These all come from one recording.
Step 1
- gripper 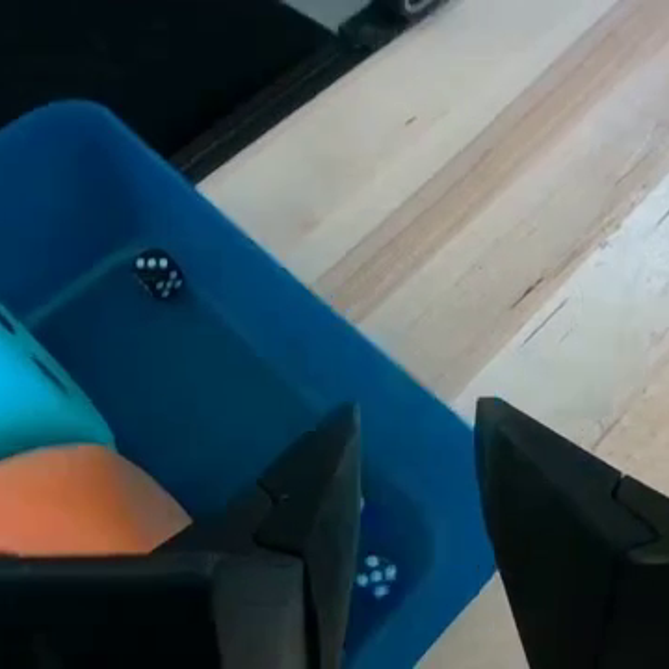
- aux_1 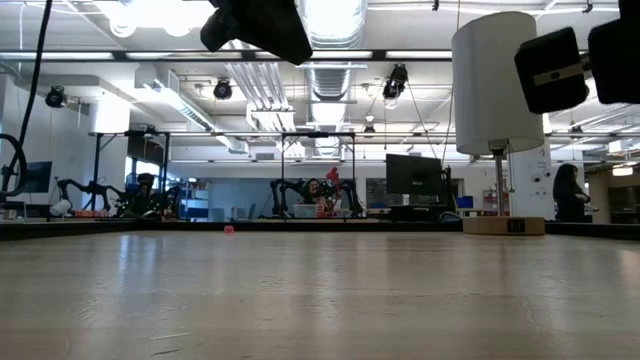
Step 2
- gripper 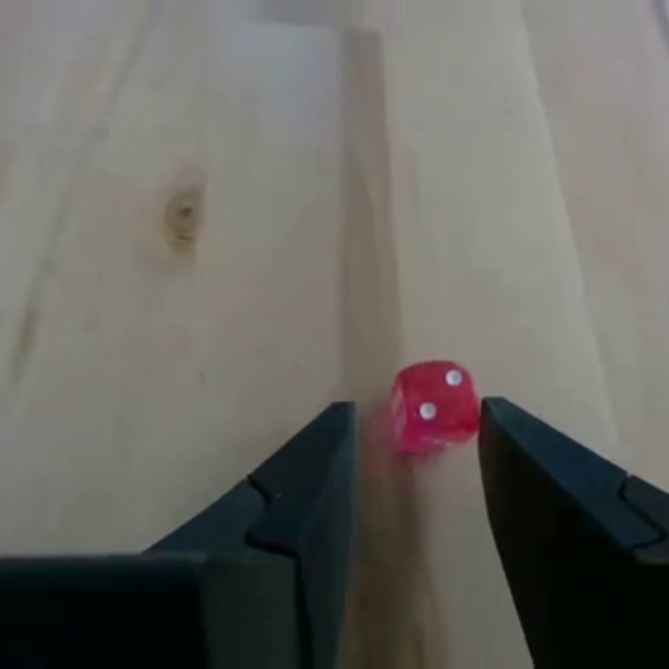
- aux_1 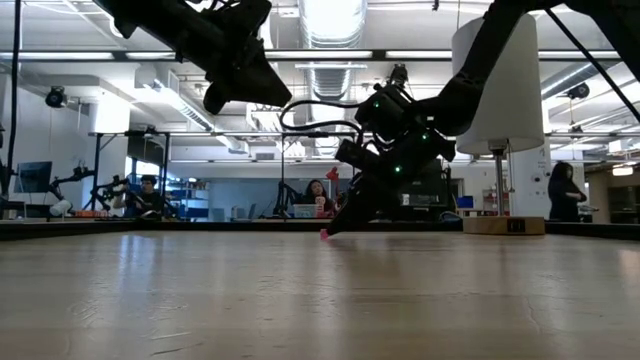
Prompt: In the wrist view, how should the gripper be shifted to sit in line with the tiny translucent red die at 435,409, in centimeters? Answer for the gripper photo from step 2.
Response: 0.1 cm to the right; 0.4 cm up

